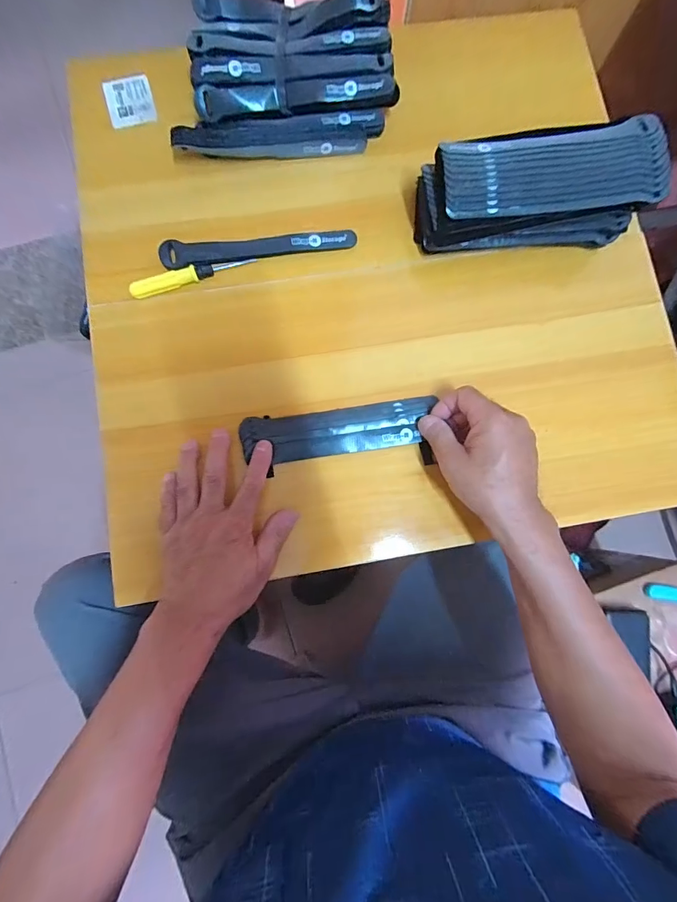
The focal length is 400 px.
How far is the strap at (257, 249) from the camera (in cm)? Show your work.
Edges: (158, 255), (356, 244)
Real span ~ 20.4 cm
Span in pixels = sqrt((356 - 158)**2 + (255 - 244)**2) = 198 px
Distance from the camera = focal length * real span / span in pixels = 400 * 20.4 / 198 = 41.2 cm
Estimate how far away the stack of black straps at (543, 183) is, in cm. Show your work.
Edges: (415, 211), (670, 174)
Real span ~ 25.4 cm
Span in pixels = sqrt((670 - 415)**2 + (211 - 174)**2) = 258 px
Distance from the camera = focal length * real span / span in pixels = 400 * 25.4 / 258 = 39.4 cm
